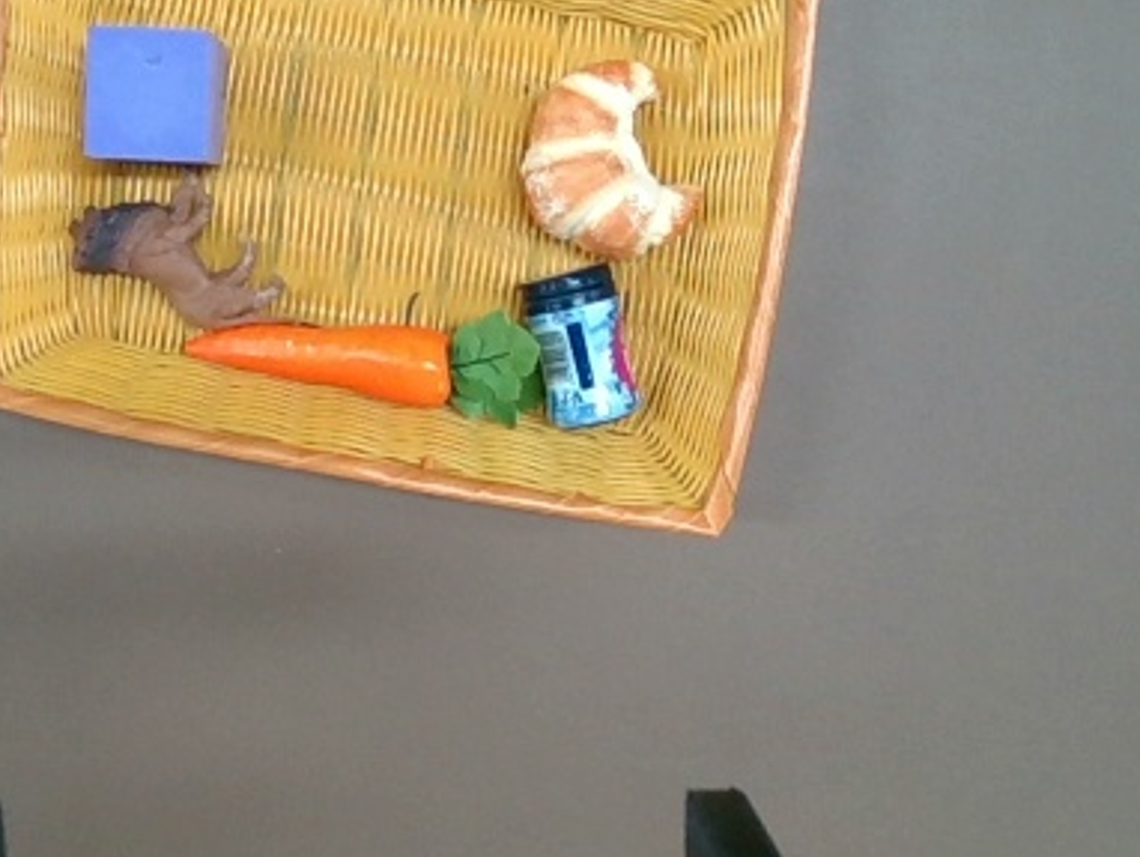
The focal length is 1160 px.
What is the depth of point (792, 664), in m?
0.641
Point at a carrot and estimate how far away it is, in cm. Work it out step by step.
Position in the image: (392, 362)
Endpoints: (198, 360), (448, 366)
Apparent span = sqrt((448 - 198)^2 + (366 - 360)^2) = 250 px
True span: about 13.4 cm
Depth = focal length * true span / apparent span = 1160 * 13.4 / 250 = 62.2 cm
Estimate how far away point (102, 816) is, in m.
0.655
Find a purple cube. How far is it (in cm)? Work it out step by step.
Position in the image: (153, 79)
Endpoints: (89, 92), (226, 97)
Apparent span = sqrt((226 - 89)^2 + (97 - 92)^2) = 137 px
True span: about 6.5 cm
Depth = focal length * true span / apparent span = 1160 * 6.5 / 137 = 55.0 cm
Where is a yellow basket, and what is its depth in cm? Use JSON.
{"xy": [398, 13], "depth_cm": 60.1}
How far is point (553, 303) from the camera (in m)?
0.584
